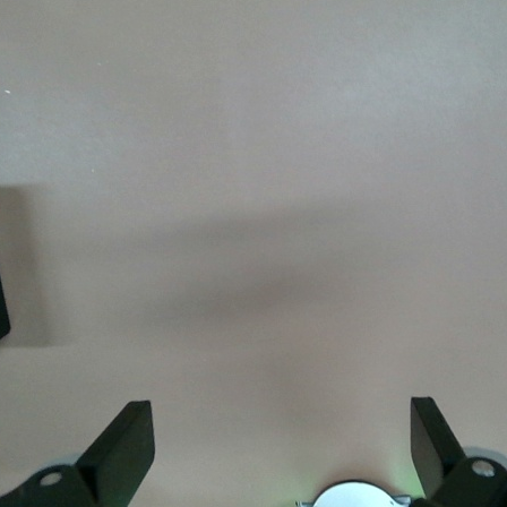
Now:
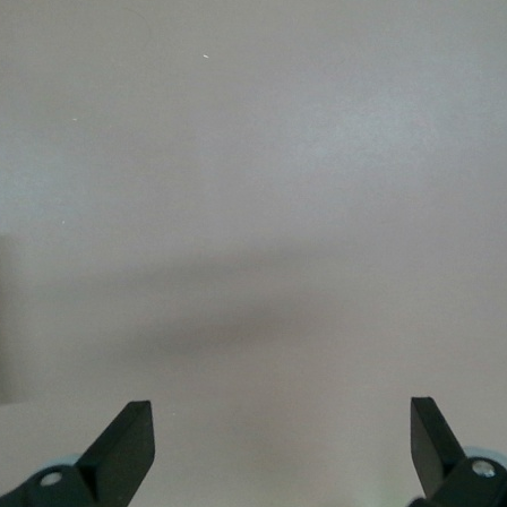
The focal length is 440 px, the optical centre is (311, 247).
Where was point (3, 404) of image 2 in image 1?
[46, 346]
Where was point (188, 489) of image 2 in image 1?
[219, 430]
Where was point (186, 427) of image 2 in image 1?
[216, 372]
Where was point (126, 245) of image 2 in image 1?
[154, 193]
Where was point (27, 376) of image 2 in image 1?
[66, 320]
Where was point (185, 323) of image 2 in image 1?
[213, 271]
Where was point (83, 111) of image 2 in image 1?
[107, 55]
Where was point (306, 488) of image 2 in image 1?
[333, 433]
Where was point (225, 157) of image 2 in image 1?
[252, 101]
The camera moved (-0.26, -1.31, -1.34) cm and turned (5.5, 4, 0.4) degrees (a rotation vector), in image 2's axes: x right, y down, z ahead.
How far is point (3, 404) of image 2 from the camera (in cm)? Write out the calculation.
In image 1: (46, 346)
Lens distortion: small
Corrected for the turn = (46, 346) rotated by (-5.5, -4, -0.4) degrees = (-5, 400)
Shift in x = -5 - 3 = -8 px, too small to triangulate
Depth by eye ≈ 64.9 cm
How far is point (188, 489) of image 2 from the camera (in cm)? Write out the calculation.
In image 1: (219, 430)
Lens distortion: small
Corrected for the turn = (219, 430) rotated by (-5.5, -4, -0.4) degrees = (183, 486)
Shift in x = 183 - 188 = -5 px, too small to triangulate
Depth by eye ≈ 67.0 cm
